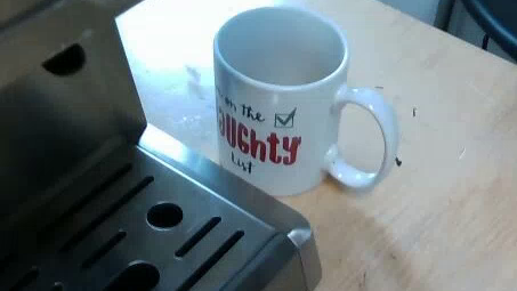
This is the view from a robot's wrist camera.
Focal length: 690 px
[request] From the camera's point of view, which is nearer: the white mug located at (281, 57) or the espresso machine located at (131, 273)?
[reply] espresso machine
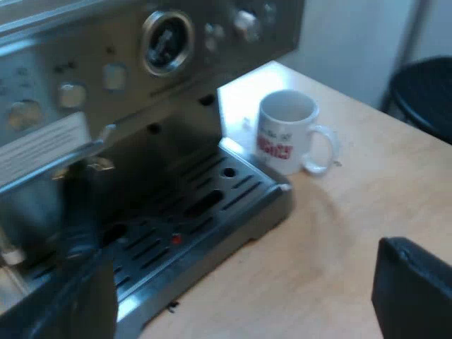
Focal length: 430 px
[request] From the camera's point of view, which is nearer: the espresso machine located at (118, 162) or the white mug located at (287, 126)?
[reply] espresso machine
